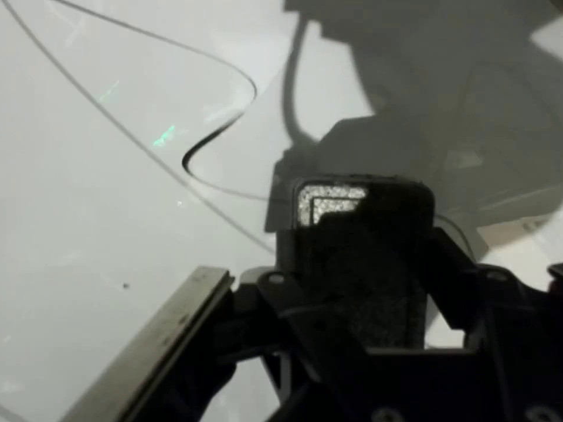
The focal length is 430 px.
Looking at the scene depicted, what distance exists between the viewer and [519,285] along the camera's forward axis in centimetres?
12.1

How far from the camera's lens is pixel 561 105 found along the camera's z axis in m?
0.48

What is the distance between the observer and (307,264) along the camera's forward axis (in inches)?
6.17

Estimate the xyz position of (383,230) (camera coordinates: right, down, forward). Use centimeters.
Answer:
(3.8, 0.7, 15.8)

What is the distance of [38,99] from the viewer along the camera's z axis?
373 millimetres

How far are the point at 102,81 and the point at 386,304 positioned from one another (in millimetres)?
325

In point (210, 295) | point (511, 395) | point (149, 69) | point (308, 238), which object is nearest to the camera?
point (511, 395)

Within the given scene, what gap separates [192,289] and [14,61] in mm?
352

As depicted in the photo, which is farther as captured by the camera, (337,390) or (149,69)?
(149,69)

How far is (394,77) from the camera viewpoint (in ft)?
1.44

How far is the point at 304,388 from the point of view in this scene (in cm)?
8.6

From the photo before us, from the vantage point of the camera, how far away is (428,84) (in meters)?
0.45

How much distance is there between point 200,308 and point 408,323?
0.09 meters

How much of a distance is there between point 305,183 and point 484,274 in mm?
68

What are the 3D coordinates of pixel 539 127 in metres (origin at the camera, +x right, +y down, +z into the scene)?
(0.291, -0.094, 0.481)

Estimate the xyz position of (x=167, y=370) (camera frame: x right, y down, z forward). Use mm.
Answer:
(-23, 32, 87)

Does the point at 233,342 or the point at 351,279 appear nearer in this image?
the point at 233,342

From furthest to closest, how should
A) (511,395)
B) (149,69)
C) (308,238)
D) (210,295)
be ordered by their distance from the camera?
(149,69)
(308,238)
(210,295)
(511,395)

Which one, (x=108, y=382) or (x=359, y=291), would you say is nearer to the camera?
(x=108, y=382)

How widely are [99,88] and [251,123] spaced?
13.5 cm

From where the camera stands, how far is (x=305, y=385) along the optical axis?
8.7cm

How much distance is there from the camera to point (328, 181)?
16.1 cm

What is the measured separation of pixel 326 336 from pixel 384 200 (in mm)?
79
